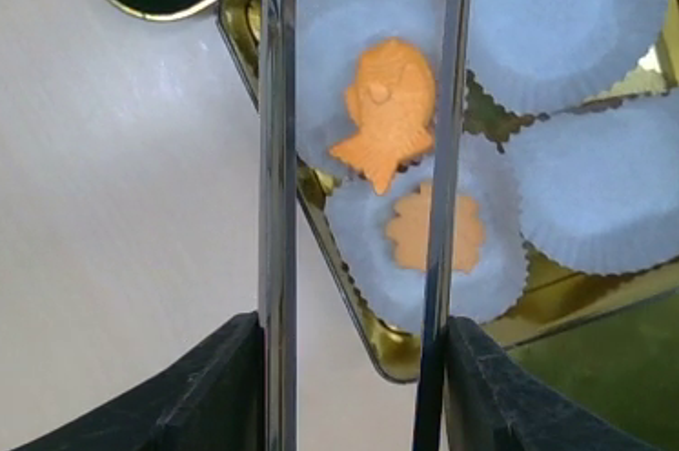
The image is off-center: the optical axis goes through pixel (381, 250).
- What is the vector from the point where the gripper's fingertips close together to the orange fish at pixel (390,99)? Camera axes: x right, y down, z forward. Unit: cm.
= 0.9, -7.6, 13.3
